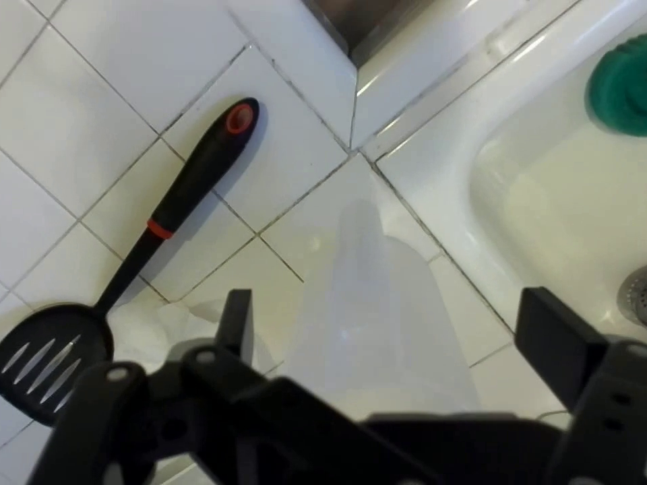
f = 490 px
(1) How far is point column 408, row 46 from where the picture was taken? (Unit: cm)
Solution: 35
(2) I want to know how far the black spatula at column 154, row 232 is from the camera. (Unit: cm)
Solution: 39
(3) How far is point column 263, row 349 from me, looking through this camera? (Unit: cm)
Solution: 46
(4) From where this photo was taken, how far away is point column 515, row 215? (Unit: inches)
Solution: 24
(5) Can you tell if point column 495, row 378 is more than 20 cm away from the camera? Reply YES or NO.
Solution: YES
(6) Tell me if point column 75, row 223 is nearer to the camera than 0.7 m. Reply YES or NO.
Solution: YES
